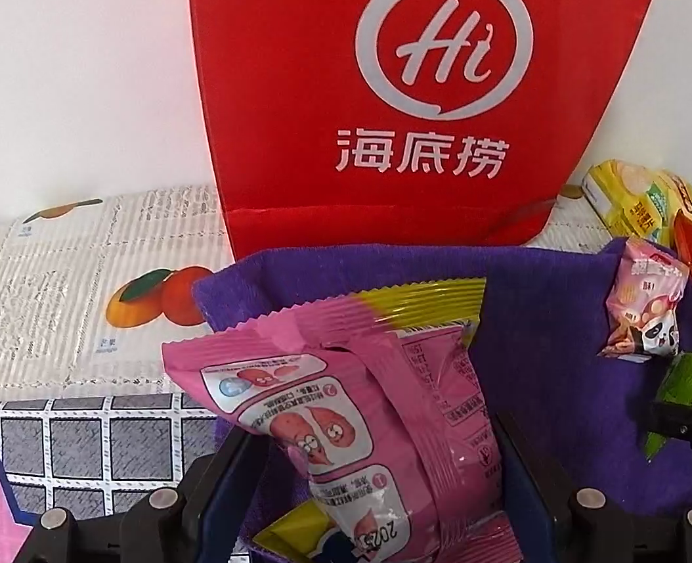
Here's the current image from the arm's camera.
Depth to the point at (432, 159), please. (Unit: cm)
That's 21.3 cm.
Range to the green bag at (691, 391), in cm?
16.6 cm.
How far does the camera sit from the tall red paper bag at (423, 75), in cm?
17.0 cm from the camera.
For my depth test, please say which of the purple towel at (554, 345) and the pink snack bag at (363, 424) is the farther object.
The purple towel is further away.
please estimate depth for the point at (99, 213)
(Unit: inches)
11.6 in, roughly.
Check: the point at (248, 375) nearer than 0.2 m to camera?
Yes
